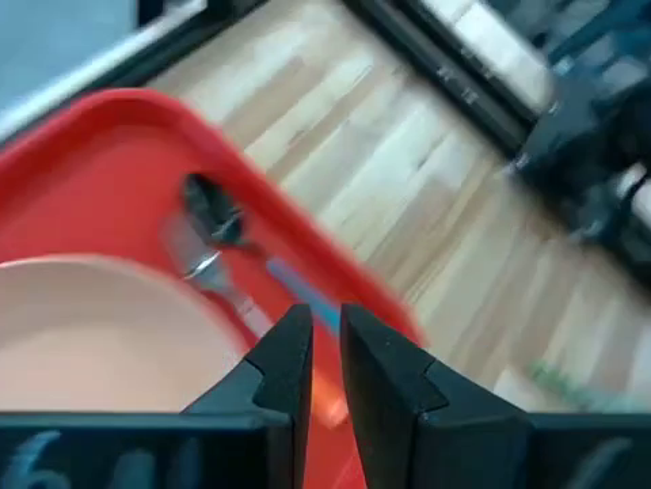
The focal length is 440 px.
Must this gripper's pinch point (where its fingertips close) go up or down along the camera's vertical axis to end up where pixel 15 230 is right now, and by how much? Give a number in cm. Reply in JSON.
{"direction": "up", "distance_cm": 3.0}

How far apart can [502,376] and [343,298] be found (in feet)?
0.572

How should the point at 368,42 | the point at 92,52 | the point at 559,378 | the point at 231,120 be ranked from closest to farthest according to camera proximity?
the point at 231,120, the point at 559,378, the point at 368,42, the point at 92,52

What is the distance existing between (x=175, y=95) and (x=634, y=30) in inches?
65.18

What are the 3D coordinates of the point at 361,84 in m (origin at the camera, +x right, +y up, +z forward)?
(0.037, 0.166, 0.463)

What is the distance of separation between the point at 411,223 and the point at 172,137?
0.764 feet

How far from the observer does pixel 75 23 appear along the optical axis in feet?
4.093

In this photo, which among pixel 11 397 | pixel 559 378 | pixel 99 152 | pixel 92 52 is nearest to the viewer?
pixel 11 397

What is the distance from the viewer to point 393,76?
486 millimetres

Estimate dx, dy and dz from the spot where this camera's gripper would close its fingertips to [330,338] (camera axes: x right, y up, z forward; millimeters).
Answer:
(2, -57, 250)

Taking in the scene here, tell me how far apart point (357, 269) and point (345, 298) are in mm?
28

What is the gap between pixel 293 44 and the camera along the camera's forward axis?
443 millimetres

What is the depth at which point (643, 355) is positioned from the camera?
1.649ft

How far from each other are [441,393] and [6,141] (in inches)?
13.69

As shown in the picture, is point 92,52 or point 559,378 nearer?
point 559,378

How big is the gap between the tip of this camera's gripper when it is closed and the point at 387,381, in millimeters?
40

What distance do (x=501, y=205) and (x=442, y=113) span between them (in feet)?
0.392

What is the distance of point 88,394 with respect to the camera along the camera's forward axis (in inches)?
10.68

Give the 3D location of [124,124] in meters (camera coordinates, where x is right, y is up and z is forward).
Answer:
(-0.162, 0.096, 0.340)

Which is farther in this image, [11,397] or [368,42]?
[368,42]

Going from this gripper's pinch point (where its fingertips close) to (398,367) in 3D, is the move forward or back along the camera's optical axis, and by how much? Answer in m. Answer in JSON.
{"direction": "back", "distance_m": 0.037}

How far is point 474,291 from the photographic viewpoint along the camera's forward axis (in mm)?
438

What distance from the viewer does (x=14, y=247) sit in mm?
284

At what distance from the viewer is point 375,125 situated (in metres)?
0.453

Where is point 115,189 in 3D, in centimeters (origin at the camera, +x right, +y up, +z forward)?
(-16.1, 4.2, 32.5)

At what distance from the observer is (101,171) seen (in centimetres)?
32.4
